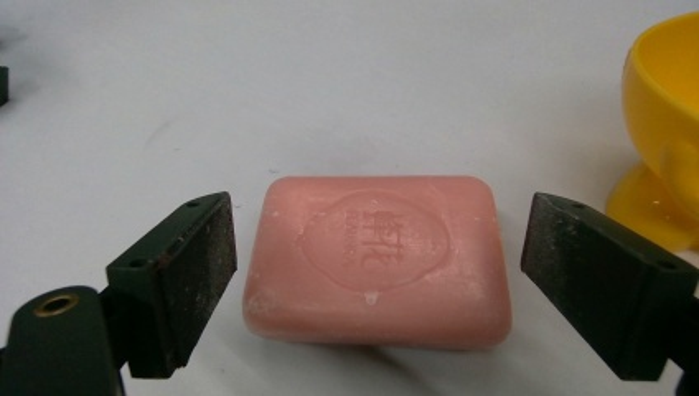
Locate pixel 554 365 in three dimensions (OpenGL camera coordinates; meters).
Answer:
(0.064, -0.052, -0.110)

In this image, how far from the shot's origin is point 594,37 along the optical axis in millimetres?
191

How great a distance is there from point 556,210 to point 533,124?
0.307ft

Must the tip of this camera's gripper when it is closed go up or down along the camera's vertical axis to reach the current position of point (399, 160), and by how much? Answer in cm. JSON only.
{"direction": "up", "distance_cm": 2.3}

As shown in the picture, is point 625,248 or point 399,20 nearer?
point 625,248

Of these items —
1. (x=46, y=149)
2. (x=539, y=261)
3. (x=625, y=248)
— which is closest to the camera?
(x=625, y=248)

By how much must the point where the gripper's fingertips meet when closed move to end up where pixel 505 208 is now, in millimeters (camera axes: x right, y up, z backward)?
(53, 2, -29)

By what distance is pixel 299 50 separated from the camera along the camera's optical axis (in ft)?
0.686

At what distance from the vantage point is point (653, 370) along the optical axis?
2.58 inches

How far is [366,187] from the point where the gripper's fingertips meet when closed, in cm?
1.3

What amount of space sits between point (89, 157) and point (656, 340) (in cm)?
22.5

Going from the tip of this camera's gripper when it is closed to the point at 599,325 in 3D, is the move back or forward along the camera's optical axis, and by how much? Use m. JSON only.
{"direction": "back", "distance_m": 0.040}

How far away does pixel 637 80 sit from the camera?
3.83 inches

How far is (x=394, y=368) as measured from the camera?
11.5cm

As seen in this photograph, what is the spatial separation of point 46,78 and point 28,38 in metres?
0.060

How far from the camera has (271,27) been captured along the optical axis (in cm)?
22.5

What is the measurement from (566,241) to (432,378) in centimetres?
6.1

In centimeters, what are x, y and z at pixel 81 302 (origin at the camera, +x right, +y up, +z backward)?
(-4.5, -1.8, -6.1)

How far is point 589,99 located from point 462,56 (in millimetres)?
65

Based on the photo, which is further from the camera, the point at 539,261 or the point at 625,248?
the point at 539,261

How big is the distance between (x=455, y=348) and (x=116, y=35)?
0.917 ft

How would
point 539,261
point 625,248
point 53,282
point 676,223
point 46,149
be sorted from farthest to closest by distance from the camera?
1. point 46,149
2. point 53,282
3. point 676,223
4. point 539,261
5. point 625,248

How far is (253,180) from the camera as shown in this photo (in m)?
0.161

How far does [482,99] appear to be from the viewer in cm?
17.4

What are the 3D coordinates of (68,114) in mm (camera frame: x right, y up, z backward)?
(-159, 47, -201)

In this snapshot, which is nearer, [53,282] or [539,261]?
[539,261]

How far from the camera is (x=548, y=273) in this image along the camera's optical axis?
3.43 inches
